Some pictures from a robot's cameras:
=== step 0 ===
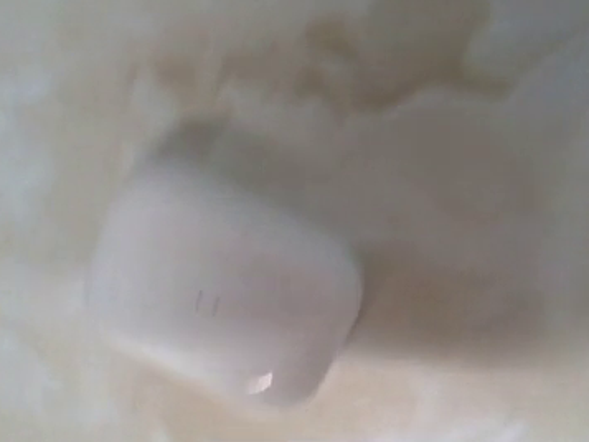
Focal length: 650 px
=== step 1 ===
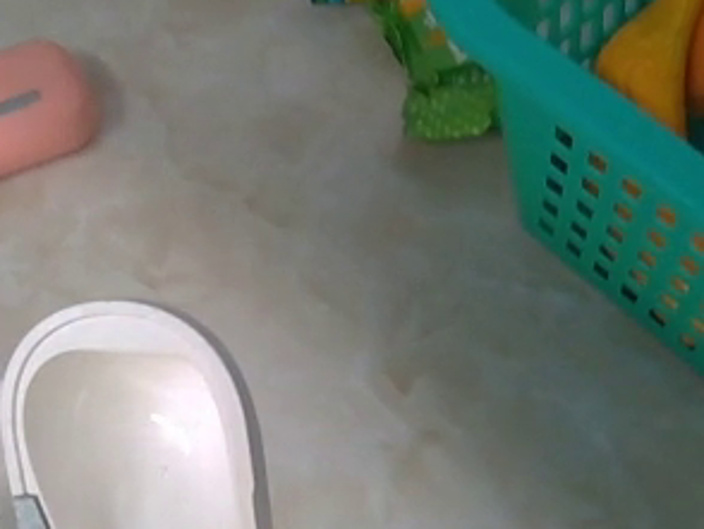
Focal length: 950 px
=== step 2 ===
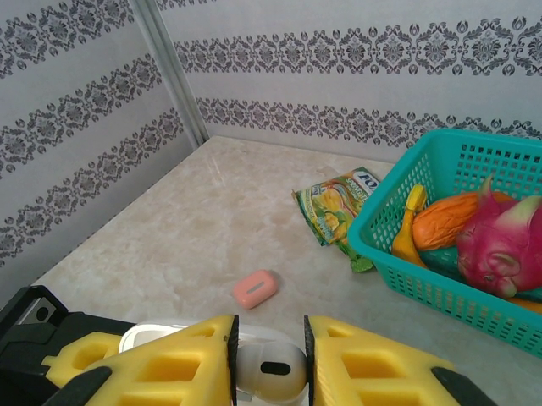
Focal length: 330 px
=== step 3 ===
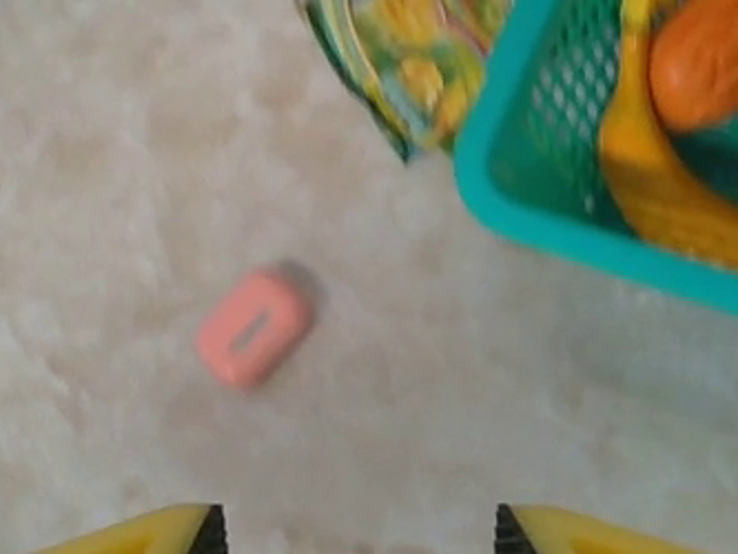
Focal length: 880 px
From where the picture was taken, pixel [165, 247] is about 50.2 centimetres away.
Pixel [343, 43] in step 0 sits 14.5 centimetres from the camera.
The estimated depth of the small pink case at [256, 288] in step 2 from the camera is 45.5 centimetres.
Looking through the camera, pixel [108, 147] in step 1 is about 33.0 centimetres away.
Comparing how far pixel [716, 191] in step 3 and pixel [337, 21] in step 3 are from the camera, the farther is pixel [337, 21] in step 3.
